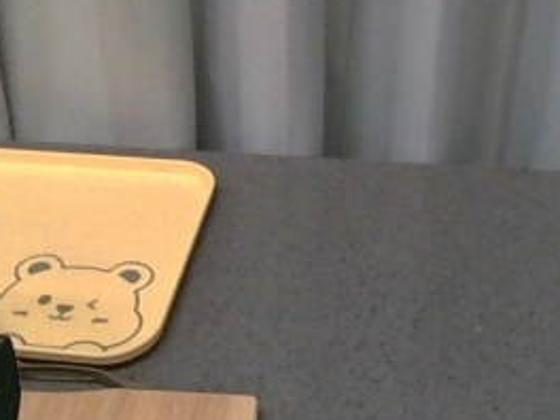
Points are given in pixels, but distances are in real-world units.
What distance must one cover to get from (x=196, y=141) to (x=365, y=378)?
333 millimetres

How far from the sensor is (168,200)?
0.656m

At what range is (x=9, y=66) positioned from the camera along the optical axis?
2.357 feet

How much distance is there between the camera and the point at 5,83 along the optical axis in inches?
28.73

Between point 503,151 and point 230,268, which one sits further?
point 503,151

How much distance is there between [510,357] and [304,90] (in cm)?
29.5

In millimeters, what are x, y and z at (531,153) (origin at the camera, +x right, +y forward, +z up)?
(219, 737, 49)

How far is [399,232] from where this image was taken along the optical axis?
0.624 m

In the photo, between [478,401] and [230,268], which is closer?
[478,401]

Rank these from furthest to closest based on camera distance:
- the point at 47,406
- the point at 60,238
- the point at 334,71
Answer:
1. the point at 334,71
2. the point at 60,238
3. the point at 47,406

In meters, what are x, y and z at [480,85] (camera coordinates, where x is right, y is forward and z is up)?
(0.171, 0.718, 0.106)

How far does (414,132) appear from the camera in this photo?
0.720 meters

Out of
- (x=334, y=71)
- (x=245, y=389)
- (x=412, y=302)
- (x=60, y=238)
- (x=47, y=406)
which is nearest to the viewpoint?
(x=47, y=406)

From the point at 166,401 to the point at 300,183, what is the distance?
0.269 metres

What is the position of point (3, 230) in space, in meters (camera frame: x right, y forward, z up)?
(-0.204, 0.623, -0.015)

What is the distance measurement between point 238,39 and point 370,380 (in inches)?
12.58

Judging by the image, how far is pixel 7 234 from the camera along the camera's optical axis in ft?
2.026

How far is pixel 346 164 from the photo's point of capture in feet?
2.333

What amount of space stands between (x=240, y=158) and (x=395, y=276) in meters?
0.201

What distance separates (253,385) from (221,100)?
31.1cm

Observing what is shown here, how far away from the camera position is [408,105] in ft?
2.334

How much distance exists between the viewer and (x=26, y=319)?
536 millimetres
